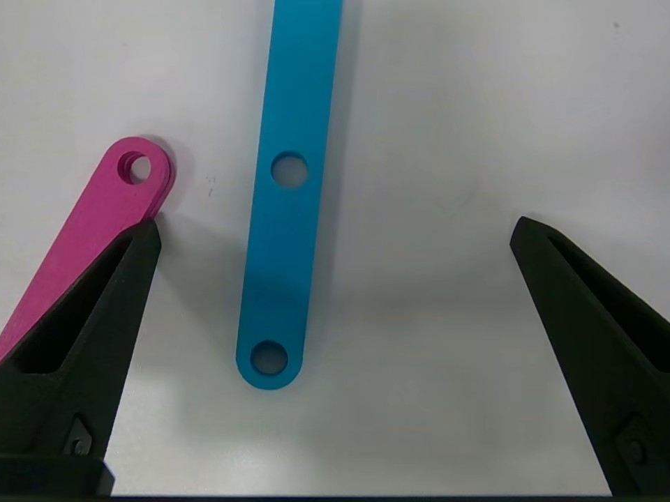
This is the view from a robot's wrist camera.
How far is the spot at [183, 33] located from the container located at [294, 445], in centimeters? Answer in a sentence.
The camera can't see the container from here.
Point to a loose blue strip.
[287, 210]
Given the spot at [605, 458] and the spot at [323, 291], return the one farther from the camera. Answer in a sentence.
Depth comparison of the spot at [605, 458] and the spot at [323, 291]: the farther is the spot at [323, 291].
